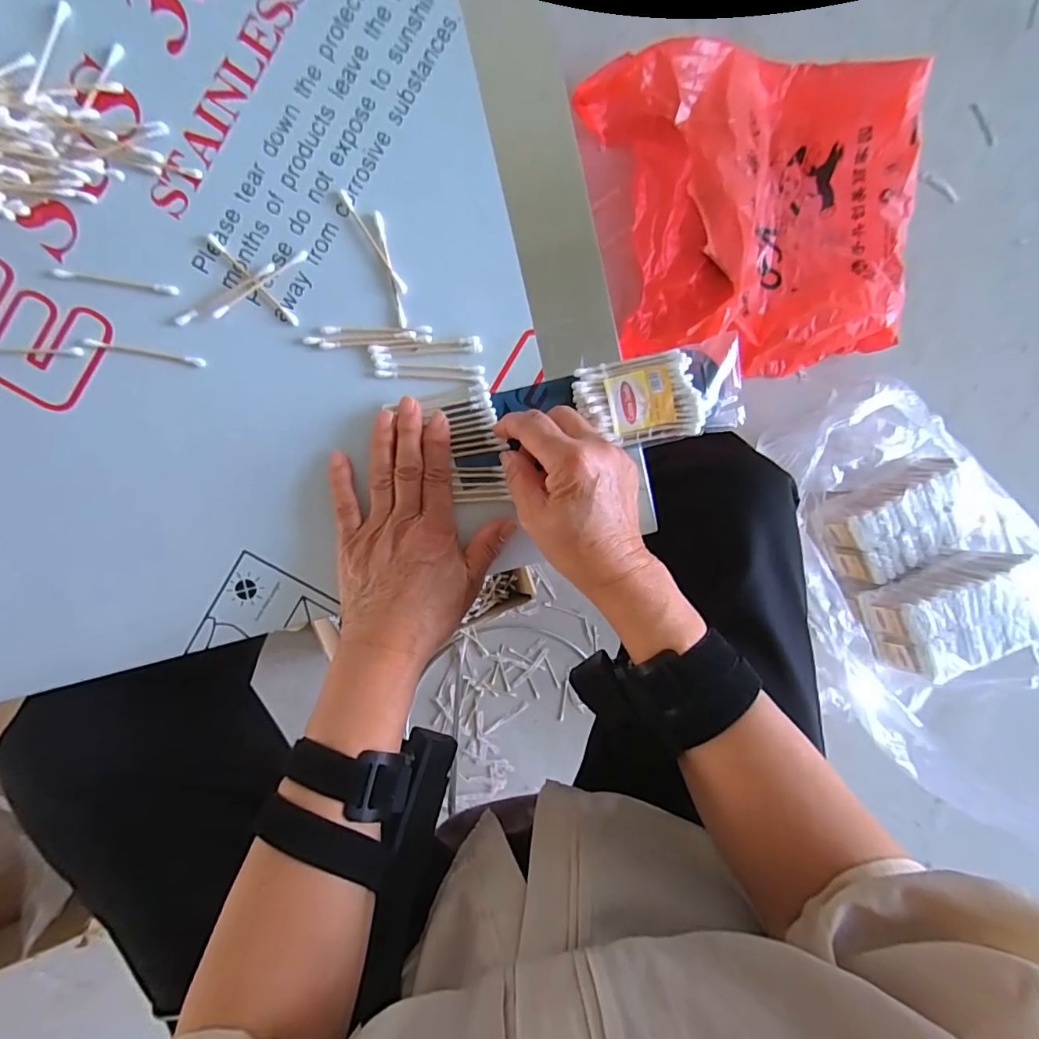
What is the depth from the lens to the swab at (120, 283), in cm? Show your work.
Opposite edges: (46, 272), (179, 293)
Actual size parallel to the image plane ~ 8.5 cm
Size in the image = sqrt((179 - 46)**2 + (293 - 272)**2) = 135 px
Focal length ~ 500 px
Distance from the camera = focal length * actual size / size in the image = 500 * 8.5 / 135 = 31.5 cm
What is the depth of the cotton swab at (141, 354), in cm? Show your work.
Opposite edges: (77, 342), (206, 365)
Actual size parallel to the image plane ~ 8.5 cm
Size in the image = sqrt((206 - 77)**2 + (365 - 342)**2) = 131 px
Distance from the camera = focal length * actual size / size in the image = 500 * 8.5 / 131 = 32.4 cm
